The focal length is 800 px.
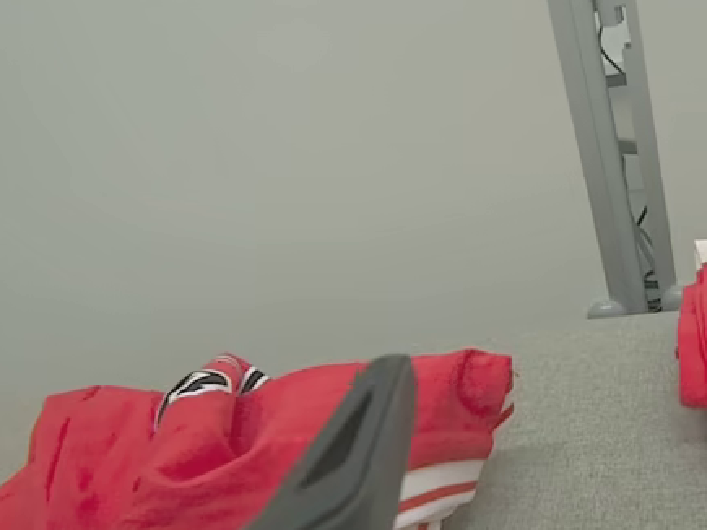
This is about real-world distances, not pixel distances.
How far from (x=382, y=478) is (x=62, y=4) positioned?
0.798 meters

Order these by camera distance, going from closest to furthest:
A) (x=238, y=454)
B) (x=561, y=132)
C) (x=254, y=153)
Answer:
(x=238, y=454) → (x=561, y=132) → (x=254, y=153)

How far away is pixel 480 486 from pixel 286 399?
0.092 meters

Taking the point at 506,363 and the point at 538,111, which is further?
the point at 538,111

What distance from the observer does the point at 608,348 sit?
1.327 ft

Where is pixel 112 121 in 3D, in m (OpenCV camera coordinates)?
(-0.215, -0.132, 0.832)

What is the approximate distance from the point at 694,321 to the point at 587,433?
66 millimetres

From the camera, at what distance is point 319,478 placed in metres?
0.086

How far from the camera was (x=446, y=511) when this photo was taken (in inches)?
10.72

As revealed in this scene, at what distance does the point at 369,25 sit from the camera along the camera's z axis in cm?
70.8

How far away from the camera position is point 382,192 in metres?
0.765

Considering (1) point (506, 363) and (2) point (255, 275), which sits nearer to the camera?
(1) point (506, 363)

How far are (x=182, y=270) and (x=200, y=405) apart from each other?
2.055ft

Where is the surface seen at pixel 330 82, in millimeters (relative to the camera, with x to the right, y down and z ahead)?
(-17, -160, 740)

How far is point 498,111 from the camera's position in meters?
0.697

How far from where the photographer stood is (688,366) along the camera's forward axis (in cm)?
28.9

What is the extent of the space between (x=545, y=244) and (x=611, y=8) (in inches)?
8.47

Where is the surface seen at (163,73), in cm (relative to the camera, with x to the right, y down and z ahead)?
(-16.3, -17.0, 79.4)

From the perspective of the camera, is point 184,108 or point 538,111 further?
point 184,108

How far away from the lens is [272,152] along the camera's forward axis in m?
0.788

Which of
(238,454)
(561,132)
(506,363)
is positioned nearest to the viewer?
(238,454)

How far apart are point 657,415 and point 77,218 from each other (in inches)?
27.57

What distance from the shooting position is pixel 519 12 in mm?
658
